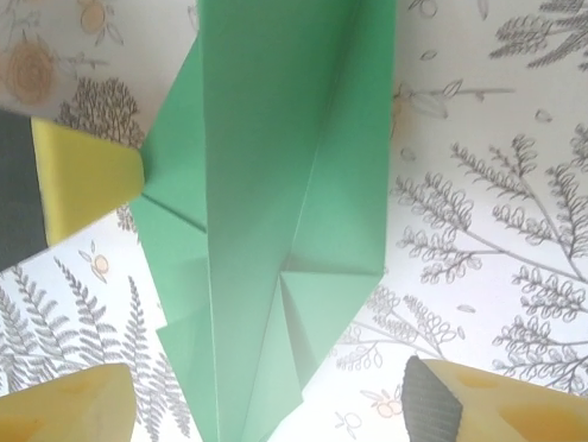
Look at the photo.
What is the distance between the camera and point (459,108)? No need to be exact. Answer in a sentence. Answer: Point (459,108) sits about 14 cm away.
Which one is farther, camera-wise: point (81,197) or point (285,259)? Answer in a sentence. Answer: That's point (285,259).
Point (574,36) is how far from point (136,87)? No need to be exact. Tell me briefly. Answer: Estimated: 15 cm.
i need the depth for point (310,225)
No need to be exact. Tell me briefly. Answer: Roughly 15 cm.
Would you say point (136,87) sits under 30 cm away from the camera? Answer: Yes.
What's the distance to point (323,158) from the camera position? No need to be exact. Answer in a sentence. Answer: I'd say 15 cm.
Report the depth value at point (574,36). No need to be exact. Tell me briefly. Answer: Somewhere near 13 cm.
